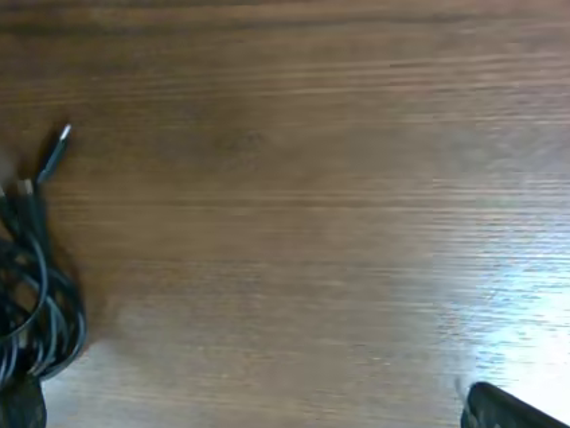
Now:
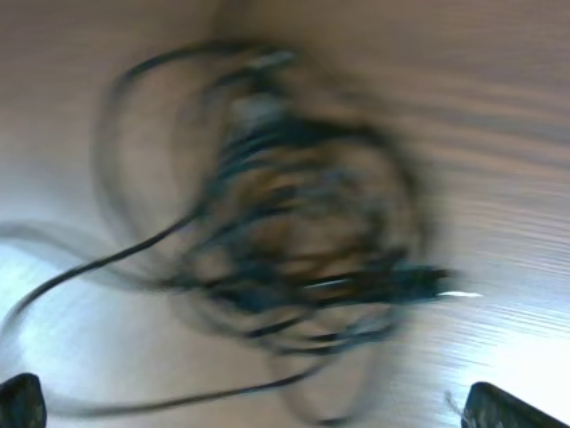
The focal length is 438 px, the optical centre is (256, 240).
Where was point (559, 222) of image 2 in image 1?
[550, 59]
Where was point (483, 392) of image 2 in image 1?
on the gripper
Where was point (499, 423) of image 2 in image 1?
on the gripper
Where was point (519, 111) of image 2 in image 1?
out of view
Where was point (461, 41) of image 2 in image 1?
out of view
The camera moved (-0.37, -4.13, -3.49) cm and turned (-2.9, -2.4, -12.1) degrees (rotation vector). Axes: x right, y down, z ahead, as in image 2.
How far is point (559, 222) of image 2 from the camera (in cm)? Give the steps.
Same point in image 1: (550, 59)
Lens distortion: small
With the camera's turn undone = (550, 59) rotated by (2.9, 2.4, 12.1) degrees = (619, 98)
Parallax in y = 98 − 222 = -124 px
Pixels from centre = 98 − 240 = -142 px
Depth = (focal length × move down − pixels from centre × move ahead) / parallax = (438 × (-4.13) − (-142) × (-3.49)) / (-124) = (-1808.94 − 495.58) / (-124) = -2304.52 / (-124) = 18.6 cm
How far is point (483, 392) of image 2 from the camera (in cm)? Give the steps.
Same point in image 1: it moves with the camera, so can't triangulate
Estimated depth ≈ 8.8 cm
